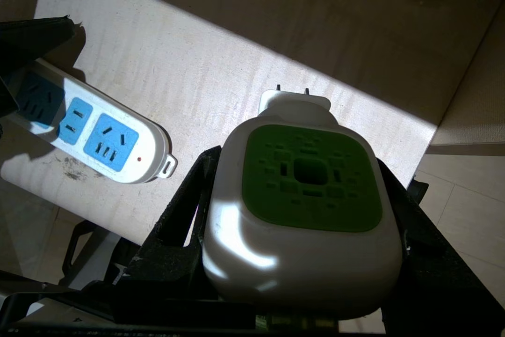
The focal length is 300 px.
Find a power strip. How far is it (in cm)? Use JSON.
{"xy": [118, 142], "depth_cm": 24.5}
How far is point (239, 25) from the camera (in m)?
0.252
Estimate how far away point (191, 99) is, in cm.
26.0
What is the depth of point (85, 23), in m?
0.271
